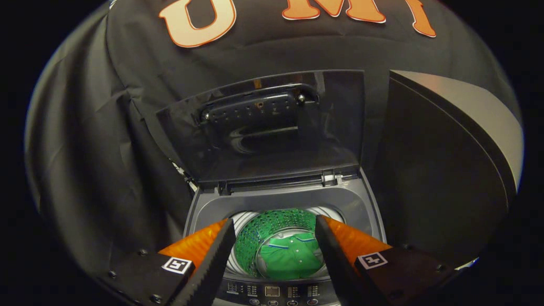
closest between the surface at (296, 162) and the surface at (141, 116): the surface at (296, 162)
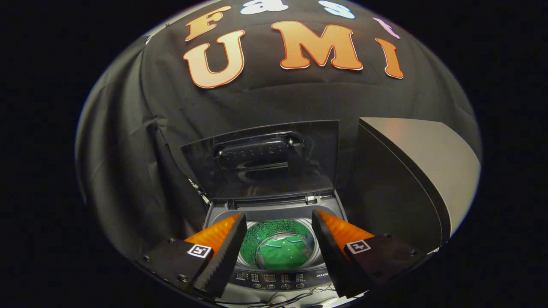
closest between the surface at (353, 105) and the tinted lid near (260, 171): the tinted lid near (260, 171)
